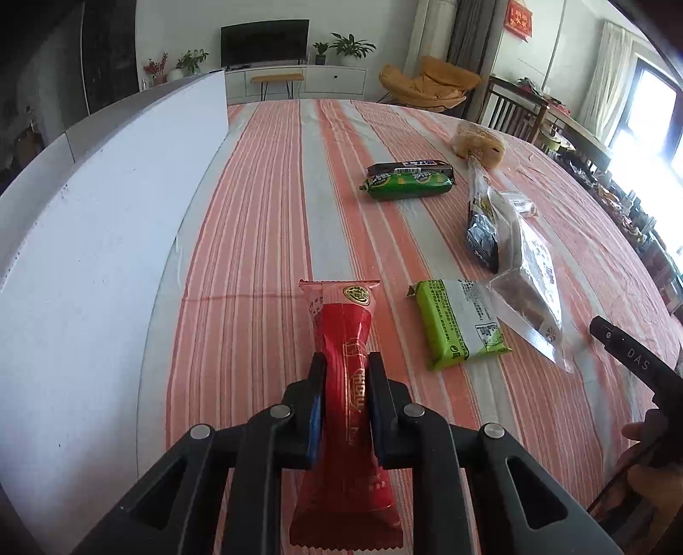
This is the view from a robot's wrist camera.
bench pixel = column 277, row 77
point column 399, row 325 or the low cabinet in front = point column 399, row 325
